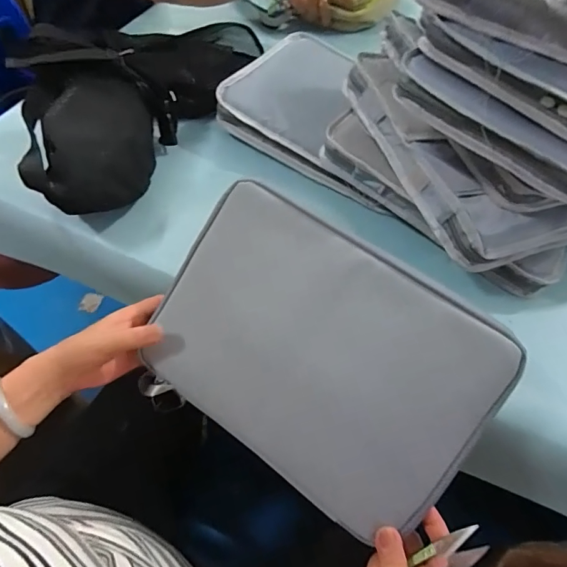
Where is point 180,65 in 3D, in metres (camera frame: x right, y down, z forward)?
(-0.159, -0.337, 0.636)

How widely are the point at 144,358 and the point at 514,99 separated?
436 mm

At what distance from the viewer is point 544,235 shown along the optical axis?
437mm

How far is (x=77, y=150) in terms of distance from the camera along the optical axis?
448mm

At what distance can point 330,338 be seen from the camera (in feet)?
1.25

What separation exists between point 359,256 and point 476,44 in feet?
0.75

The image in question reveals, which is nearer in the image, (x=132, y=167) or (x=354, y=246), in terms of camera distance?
(x=354, y=246)

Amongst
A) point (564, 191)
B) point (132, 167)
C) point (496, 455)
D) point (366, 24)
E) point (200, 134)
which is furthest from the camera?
point (366, 24)

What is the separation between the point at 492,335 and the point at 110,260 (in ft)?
1.39

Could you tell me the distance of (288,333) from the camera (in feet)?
1.30

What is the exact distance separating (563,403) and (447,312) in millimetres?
172

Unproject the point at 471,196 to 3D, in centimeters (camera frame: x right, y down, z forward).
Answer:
(20.0, -9.3, 43.9)

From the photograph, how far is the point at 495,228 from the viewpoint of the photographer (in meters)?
0.43

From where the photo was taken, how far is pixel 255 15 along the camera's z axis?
0.75 metres

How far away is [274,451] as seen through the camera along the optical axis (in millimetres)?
385

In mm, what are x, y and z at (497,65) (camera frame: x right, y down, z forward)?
(195, -197, 373)

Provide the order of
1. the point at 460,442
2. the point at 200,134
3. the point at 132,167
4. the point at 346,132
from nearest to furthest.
the point at 460,442 → the point at 132,167 → the point at 346,132 → the point at 200,134

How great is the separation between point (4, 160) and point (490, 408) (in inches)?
26.12

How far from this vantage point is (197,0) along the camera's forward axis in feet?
2.38

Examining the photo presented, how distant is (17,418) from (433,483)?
38.4cm

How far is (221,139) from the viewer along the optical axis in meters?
0.59

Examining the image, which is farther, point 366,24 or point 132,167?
point 366,24

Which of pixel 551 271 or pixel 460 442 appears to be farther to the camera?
pixel 551 271
